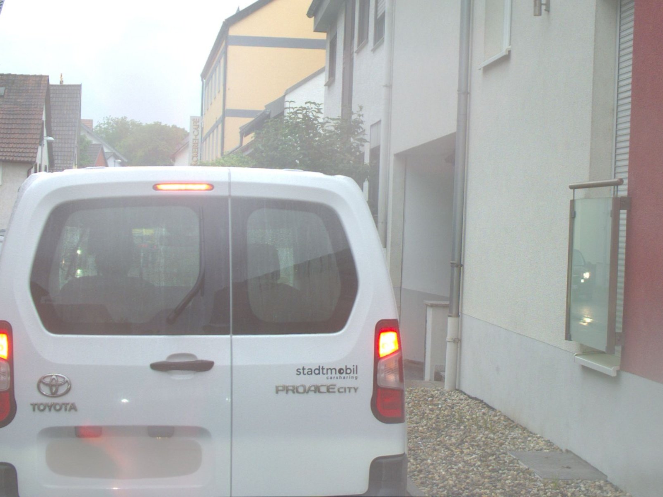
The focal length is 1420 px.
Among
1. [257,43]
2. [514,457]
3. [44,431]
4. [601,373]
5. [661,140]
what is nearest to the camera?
[44,431]

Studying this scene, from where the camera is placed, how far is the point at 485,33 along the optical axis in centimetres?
1381

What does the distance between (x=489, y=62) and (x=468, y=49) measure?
1163mm

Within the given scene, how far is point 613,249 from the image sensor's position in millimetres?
9406

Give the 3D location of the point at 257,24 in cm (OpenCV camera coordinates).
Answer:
(-282, -850, 5418)

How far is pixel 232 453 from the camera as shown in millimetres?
5436

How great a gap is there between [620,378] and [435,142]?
8.58 metres

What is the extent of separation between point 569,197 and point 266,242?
5.13 m

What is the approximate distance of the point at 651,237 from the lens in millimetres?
8256

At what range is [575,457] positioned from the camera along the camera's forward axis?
31.9 feet

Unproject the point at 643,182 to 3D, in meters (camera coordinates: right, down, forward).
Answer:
(1.86, -0.39, 8.45)

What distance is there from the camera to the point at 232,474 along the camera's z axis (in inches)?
214

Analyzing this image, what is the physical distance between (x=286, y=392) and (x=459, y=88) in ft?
33.1

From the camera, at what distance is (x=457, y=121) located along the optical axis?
15401mm

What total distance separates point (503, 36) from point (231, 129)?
47.5 m

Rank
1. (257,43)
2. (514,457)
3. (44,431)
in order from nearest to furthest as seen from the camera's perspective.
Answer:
1. (44,431)
2. (514,457)
3. (257,43)

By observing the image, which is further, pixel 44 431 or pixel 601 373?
pixel 601 373

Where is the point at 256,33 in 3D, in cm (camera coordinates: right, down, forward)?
(-287, -816, 5417)

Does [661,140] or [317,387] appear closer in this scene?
[317,387]

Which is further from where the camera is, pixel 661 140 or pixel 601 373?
pixel 601 373

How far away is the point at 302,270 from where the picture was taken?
5589 millimetres

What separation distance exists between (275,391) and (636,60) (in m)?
4.70

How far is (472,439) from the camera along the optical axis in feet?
35.2
